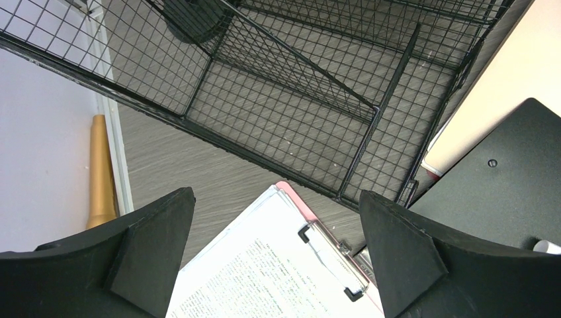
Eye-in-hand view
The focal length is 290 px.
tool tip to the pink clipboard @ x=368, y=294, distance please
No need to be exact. 23 cm
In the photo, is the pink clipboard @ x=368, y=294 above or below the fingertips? below
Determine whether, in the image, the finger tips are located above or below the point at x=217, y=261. above
